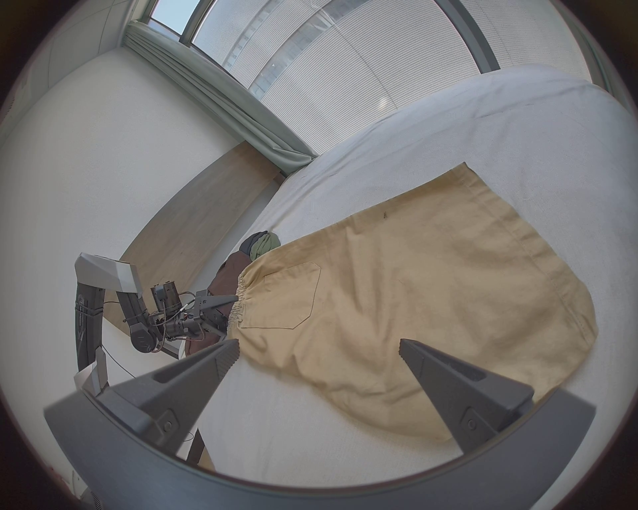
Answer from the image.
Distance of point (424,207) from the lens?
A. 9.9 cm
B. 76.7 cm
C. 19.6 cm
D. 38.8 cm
C
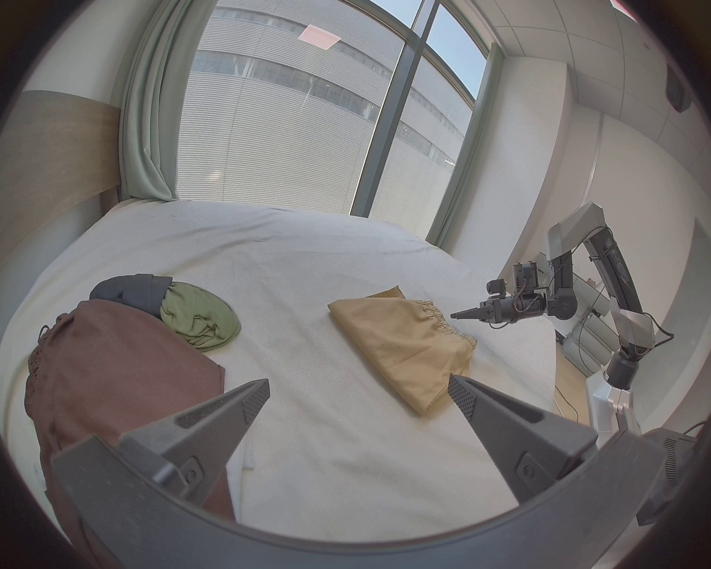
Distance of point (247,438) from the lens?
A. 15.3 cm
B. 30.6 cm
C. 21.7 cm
A
